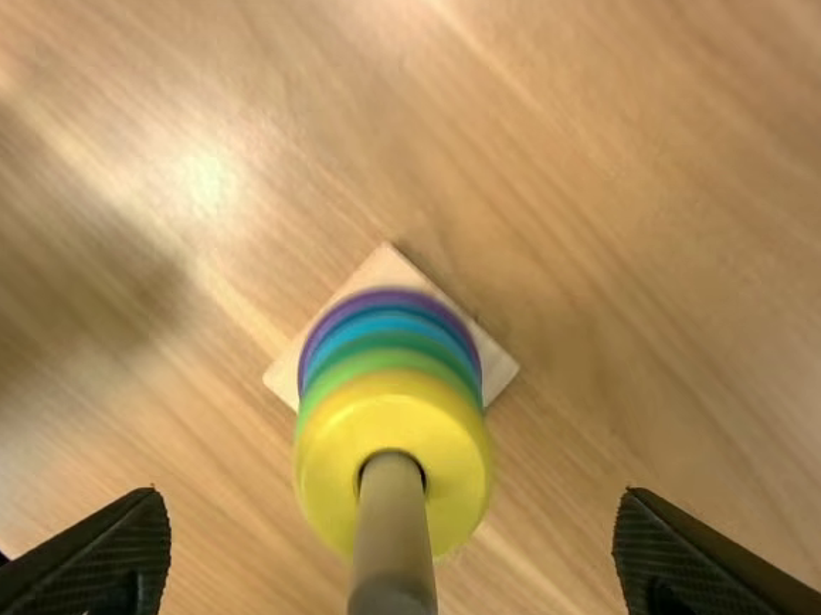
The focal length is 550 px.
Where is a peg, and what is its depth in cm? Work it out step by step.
Position in the image: (394, 557)
Edge pixels: (353, 552), (430, 552)
Apparent span = 430 - 353 = 77 px
True span ≈ 1.4 cm
Distance from the camera = focal length * true span / apparent span = 550 * 1.4 / 77 = 10.0 cm
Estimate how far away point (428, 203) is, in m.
0.26
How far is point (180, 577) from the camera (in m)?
0.28
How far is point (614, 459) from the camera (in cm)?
27.1
